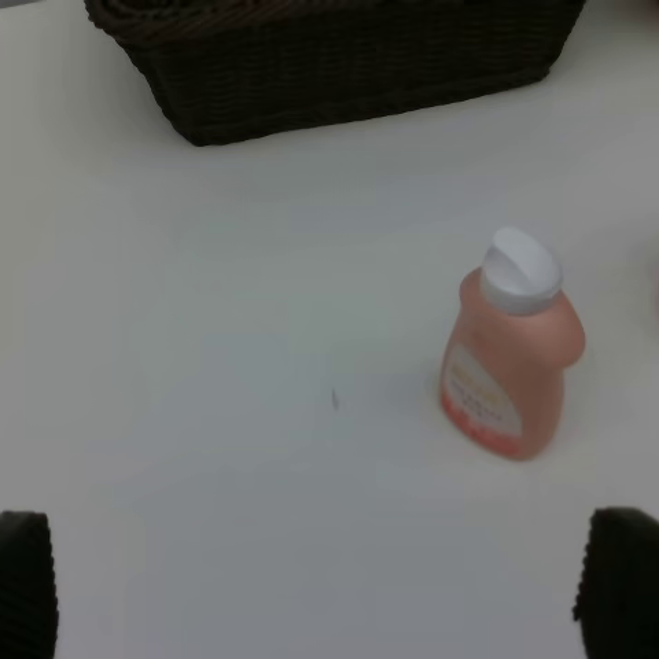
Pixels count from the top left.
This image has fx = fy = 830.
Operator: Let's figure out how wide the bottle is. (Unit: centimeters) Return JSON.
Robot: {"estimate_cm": 4.8}
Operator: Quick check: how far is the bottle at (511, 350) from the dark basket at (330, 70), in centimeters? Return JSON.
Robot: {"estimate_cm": 22.1}
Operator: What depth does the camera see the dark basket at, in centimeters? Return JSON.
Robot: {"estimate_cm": 46.0}
